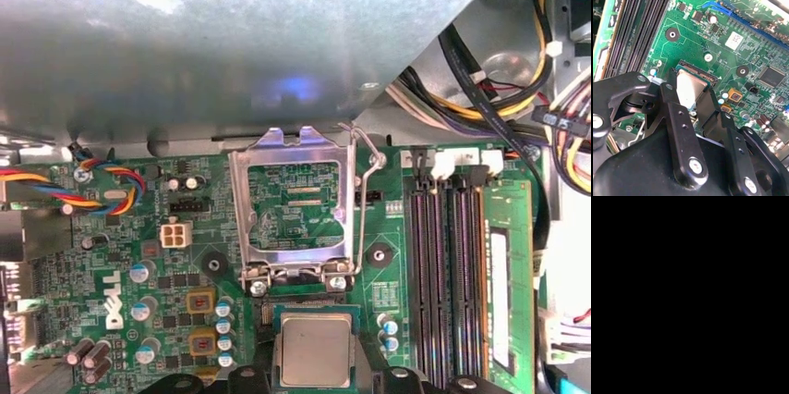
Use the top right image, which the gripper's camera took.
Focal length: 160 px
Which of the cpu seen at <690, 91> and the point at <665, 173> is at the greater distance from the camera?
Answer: cpu seen at <690, 91>
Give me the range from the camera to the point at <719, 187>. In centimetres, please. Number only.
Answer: 7.0
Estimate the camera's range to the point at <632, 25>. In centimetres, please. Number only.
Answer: 13.1
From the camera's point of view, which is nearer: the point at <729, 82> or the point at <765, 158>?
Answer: point at <765, 158>
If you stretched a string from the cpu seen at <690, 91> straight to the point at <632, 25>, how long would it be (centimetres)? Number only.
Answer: 7.6
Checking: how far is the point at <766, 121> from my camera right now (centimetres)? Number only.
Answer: 17.9
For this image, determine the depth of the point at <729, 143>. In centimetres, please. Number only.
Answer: 9.3
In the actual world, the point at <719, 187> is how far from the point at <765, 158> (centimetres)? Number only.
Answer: 5.0
